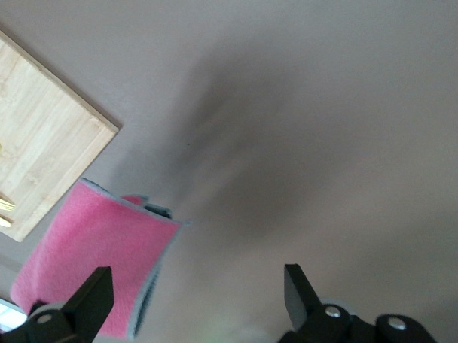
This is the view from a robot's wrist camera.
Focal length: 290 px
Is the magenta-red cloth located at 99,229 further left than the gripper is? yes
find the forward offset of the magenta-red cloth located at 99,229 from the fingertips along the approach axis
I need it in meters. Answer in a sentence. To be level with the magenta-red cloth located at 99,229, the gripper must still advance 0.073 m.
